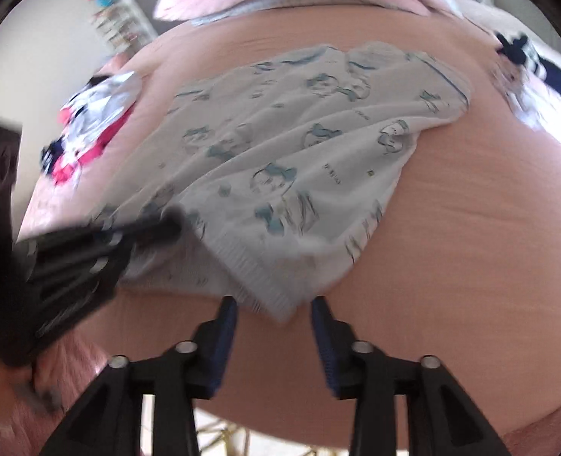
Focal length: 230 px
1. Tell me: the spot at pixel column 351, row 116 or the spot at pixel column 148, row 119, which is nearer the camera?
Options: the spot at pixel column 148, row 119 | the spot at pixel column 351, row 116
the spot at pixel column 351, row 116
